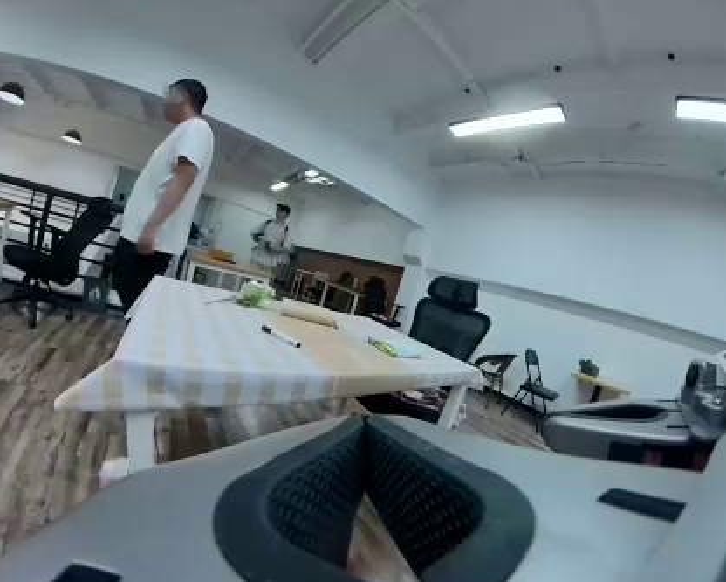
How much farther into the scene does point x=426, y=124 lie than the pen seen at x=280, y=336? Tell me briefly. My estimate is 264 centimeters.
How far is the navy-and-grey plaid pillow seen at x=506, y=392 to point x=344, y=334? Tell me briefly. I don't see any navy-and-grey plaid pillow in this image.
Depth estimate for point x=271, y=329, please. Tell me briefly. Point x=271, y=329 sits about 78 centimeters away.
